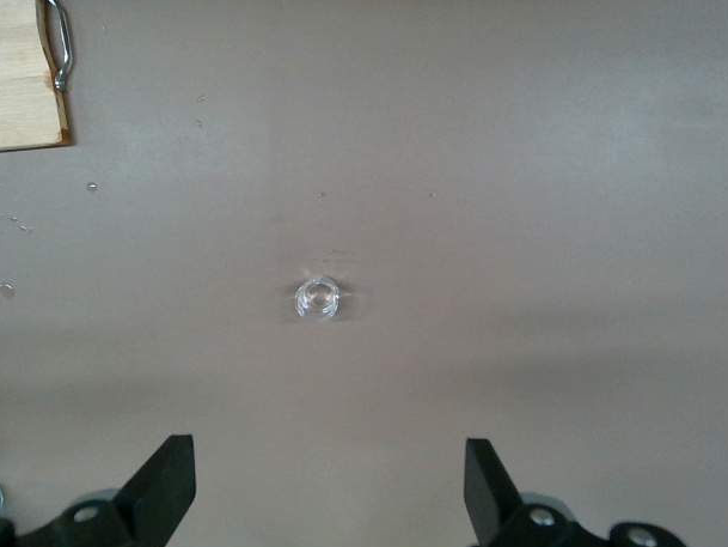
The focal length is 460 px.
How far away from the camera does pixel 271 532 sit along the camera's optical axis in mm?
629

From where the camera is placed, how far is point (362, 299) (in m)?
0.582

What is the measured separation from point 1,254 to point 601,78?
76.2cm

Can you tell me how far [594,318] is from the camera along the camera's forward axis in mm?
586

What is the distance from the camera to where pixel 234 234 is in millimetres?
570

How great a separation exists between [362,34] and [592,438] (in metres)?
0.588

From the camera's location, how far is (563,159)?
557 mm

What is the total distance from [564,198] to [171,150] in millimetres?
480

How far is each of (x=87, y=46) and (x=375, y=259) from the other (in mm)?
419

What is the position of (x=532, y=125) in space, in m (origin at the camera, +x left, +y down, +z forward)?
(-0.201, -0.177, 0.551)

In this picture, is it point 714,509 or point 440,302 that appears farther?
point 714,509

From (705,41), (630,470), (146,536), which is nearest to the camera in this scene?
(146,536)

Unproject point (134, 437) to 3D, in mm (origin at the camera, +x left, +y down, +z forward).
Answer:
(306, 218, 609)

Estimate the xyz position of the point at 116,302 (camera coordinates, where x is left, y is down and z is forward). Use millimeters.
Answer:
(313, 36, 582)

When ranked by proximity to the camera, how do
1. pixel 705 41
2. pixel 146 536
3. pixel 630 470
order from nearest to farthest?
pixel 146 536 → pixel 705 41 → pixel 630 470

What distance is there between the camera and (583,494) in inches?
24.49

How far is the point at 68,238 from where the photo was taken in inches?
22.44

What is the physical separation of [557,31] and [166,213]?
1.677 ft

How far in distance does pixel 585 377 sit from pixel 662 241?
7.74 inches

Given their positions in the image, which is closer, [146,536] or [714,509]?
[146,536]

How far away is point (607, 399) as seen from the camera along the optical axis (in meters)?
0.602

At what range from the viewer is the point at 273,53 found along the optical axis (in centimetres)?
53.9

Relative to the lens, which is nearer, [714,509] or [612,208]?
[612,208]
